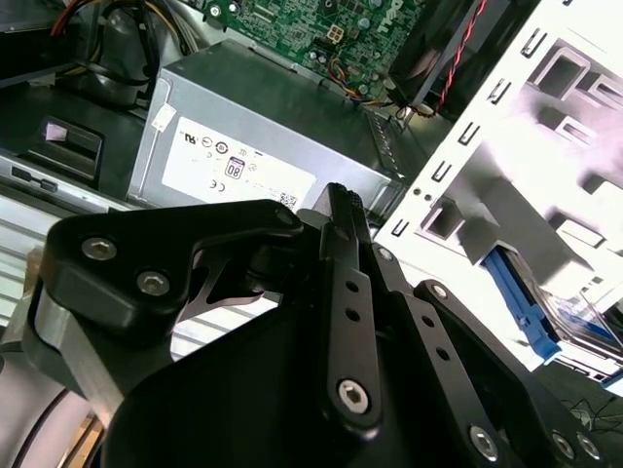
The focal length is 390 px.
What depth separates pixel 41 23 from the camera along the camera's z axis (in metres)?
0.264

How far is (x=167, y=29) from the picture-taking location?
308 mm

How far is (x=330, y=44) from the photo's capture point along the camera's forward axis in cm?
30.3

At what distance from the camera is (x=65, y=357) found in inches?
3.00

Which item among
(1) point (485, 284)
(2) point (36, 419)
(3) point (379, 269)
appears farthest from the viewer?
(1) point (485, 284)

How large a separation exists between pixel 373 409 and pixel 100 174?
0.798ft

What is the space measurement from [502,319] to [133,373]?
1.640ft

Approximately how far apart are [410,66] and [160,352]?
0.210 metres

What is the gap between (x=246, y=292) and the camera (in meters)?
0.115

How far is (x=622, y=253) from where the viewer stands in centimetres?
42.2

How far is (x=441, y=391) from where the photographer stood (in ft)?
0.230

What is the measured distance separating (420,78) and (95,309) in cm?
18.2

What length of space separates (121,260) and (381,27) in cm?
29.0

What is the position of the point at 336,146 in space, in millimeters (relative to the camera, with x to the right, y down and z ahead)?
(14, -47, 213)

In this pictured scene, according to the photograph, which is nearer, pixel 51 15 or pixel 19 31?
pixel 19 31

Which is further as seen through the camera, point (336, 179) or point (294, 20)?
point (294, 20)

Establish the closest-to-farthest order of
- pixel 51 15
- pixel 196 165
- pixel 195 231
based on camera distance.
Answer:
pixel 195 231 → pixel 196 165 → pixel 51 15

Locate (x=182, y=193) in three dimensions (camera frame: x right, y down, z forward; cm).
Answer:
(-7.4, -2.2, 22.1)

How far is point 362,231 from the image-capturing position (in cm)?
13.2

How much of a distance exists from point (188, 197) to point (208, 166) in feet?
0.080

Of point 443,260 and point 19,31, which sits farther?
point 443,260

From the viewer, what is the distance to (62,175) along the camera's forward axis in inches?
8.43

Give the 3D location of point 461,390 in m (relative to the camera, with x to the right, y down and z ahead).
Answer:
(0.029, 0.030, 0.073)
